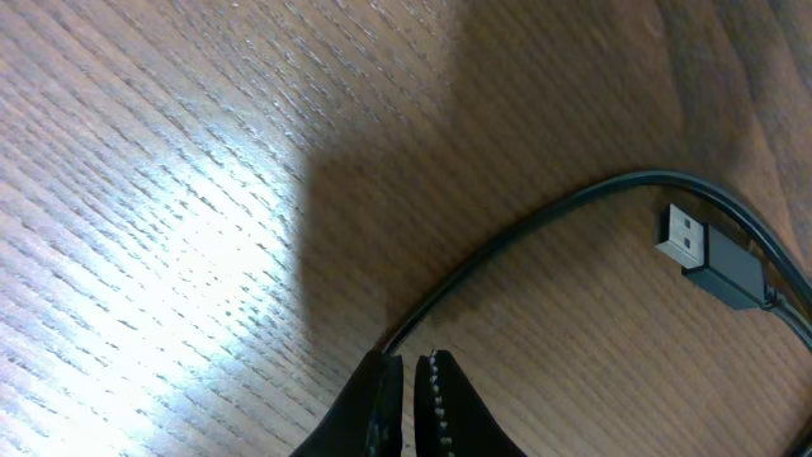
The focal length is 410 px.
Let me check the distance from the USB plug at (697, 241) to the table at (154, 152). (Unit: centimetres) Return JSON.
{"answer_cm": 13.3}
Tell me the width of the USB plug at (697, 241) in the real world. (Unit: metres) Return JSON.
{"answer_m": 0.014}
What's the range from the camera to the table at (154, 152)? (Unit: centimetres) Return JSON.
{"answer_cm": 9.0}
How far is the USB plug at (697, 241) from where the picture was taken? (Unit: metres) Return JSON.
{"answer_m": 0.105}
